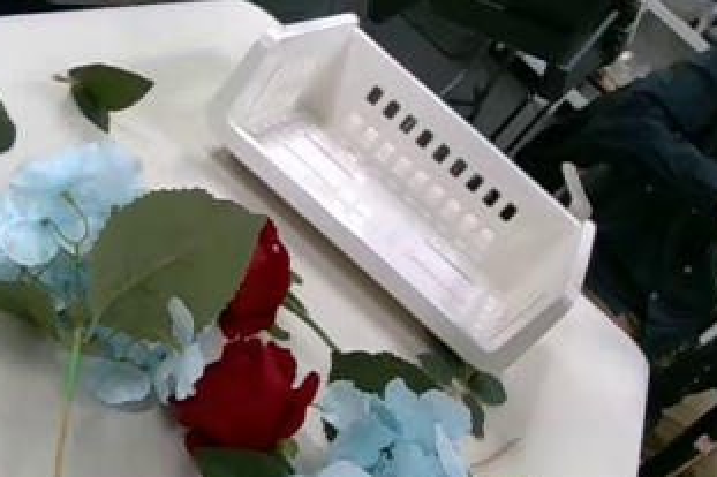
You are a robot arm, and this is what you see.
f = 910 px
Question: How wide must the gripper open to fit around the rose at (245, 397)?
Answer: 0.061 meters

